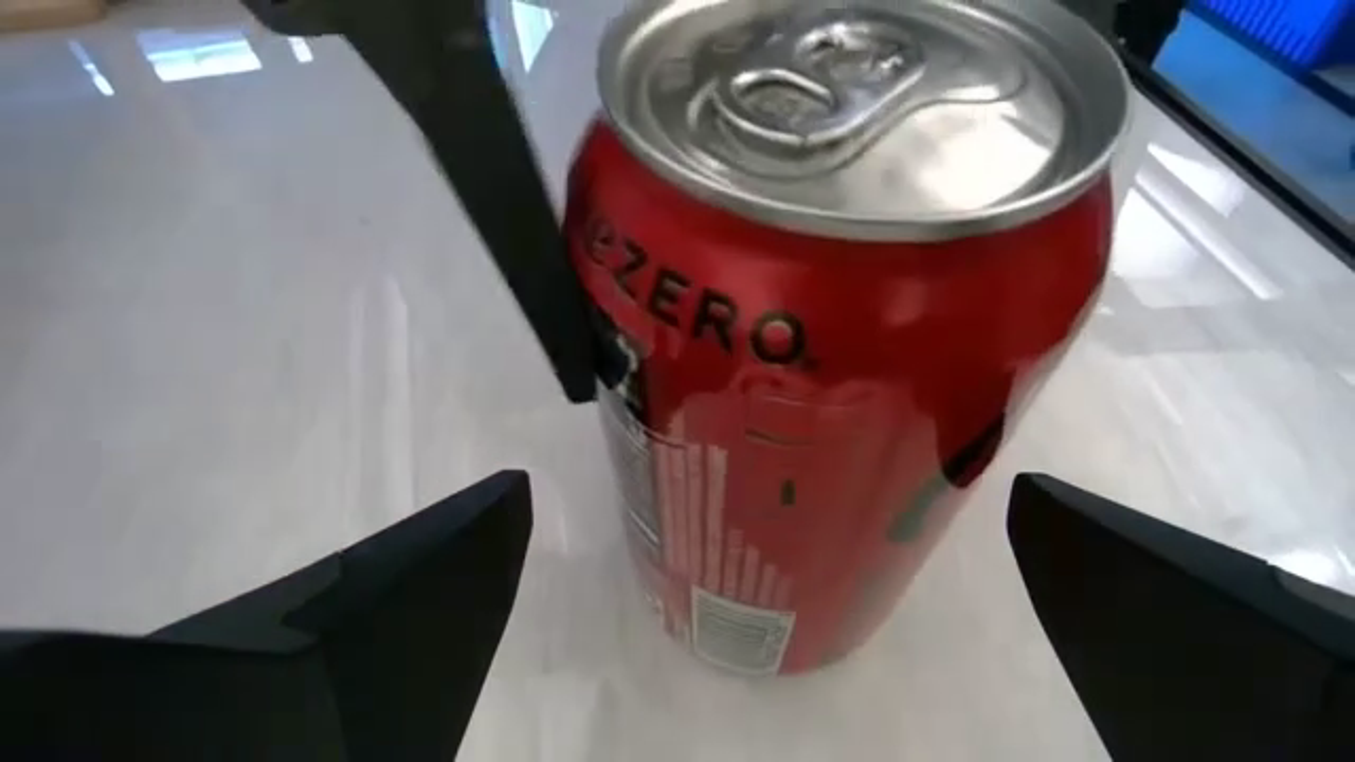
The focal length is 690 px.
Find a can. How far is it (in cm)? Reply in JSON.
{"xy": [847, 318], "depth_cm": 6.9}
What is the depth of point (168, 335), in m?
0.22
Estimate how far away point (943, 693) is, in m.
0.15
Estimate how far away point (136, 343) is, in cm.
21.5
